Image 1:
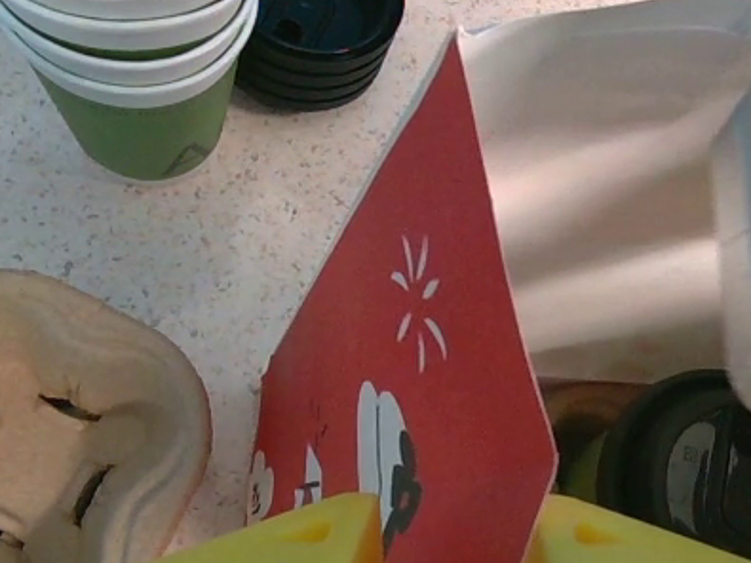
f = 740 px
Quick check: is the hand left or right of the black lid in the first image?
Left

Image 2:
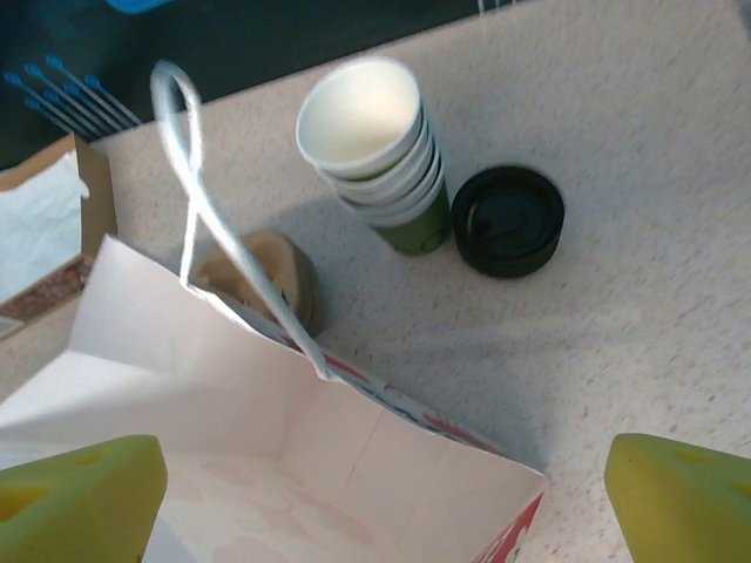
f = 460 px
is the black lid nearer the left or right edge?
Right

